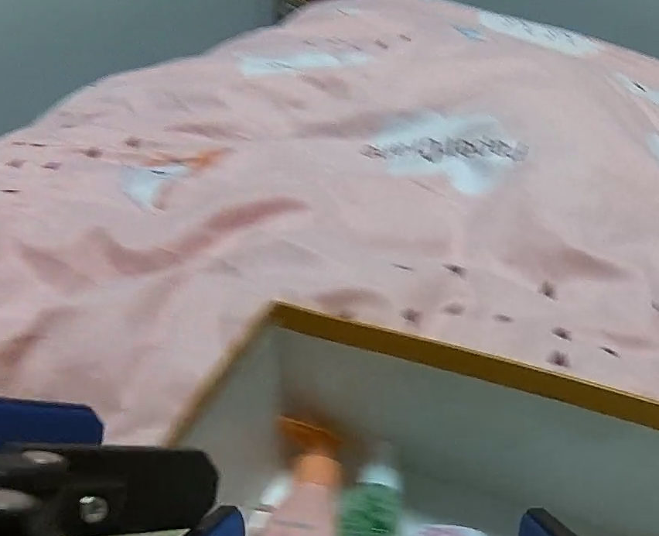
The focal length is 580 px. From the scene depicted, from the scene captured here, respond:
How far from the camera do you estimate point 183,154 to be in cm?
59.2

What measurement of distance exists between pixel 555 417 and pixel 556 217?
0.280 meters

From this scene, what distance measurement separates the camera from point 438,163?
58.4 cm

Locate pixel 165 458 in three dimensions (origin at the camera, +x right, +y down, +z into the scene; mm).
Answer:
(-35, 38, 113)

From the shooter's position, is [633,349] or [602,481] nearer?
[602,481]

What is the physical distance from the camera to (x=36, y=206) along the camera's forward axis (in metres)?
0.453

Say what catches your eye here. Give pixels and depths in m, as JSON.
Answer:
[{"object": "orange cap", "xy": [317, 467], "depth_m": 0.308}]

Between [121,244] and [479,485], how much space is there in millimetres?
313

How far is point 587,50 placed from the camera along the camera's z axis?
1017mm

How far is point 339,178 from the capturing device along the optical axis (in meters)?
0.573

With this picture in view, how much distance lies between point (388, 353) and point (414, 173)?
1.105 feet

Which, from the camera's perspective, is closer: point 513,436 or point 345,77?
point 513,436

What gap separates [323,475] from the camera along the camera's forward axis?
304 millimetres

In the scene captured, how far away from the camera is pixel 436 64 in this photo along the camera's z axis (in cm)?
69.4

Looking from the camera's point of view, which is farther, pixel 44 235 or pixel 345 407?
pixel 44 235

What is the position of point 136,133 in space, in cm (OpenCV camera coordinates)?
(-22.2, -16.0, 63.3)

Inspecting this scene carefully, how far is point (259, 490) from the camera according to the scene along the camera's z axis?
315mm

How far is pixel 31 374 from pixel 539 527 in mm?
337
